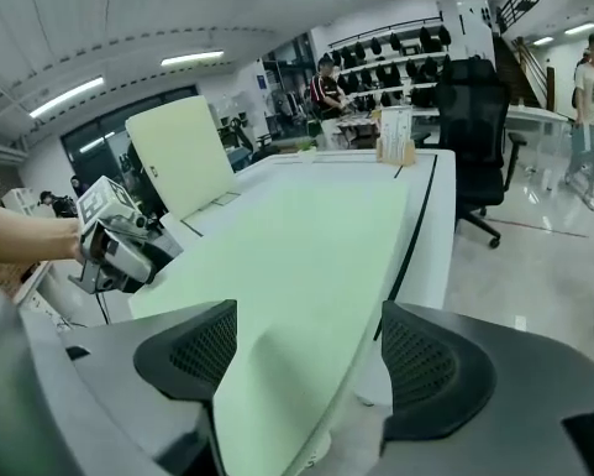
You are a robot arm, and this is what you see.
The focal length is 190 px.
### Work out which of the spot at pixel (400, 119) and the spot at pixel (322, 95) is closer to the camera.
spot at pixel (400, 119)

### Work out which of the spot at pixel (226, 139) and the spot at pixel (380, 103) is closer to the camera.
spot at pixel (380, 103)

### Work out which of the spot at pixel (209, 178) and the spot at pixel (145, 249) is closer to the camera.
spot at pixel (145, 249)

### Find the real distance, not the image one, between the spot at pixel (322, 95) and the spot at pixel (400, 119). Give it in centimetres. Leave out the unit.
248.2

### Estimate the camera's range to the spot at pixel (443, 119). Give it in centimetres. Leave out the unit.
88.7

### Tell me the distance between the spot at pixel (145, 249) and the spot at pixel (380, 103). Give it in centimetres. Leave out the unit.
323.4

